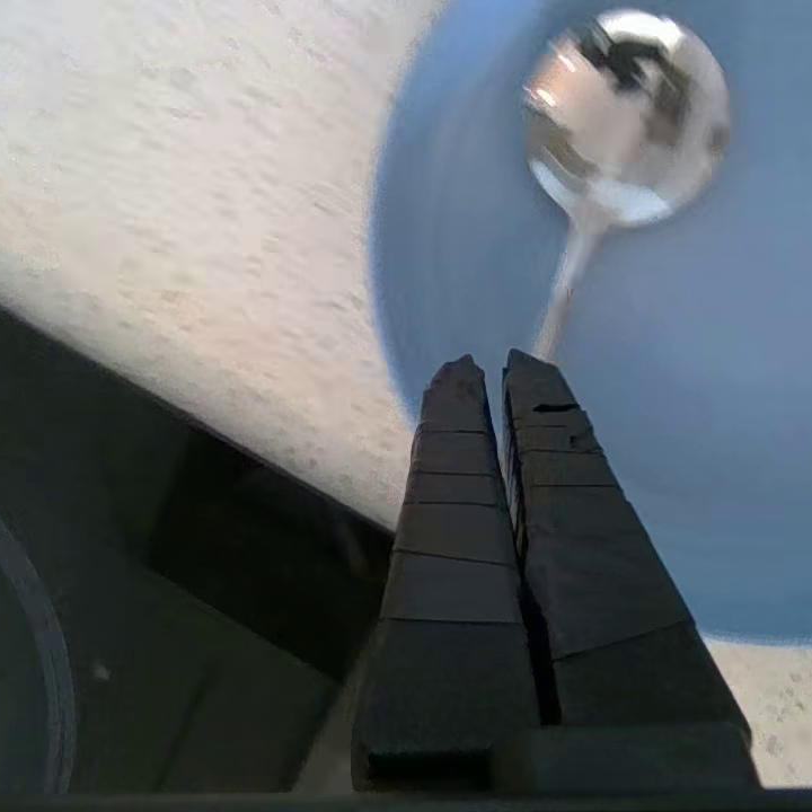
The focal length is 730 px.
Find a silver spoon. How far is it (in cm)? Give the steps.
Pixel: (626, 94)
Edge pixels: (542, 186), (708, 180)
Apparent size = √((708 - 542)² + (186 - 180)²) = 166 px
Real size ≈ 4.1 cm
Distance from the camera = focal length · real size / apparent size = 730 · 4.1 / 166 = 18.0 cm
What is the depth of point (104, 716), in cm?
24.5
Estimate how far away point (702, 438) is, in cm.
19.6
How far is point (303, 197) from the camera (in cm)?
21.6
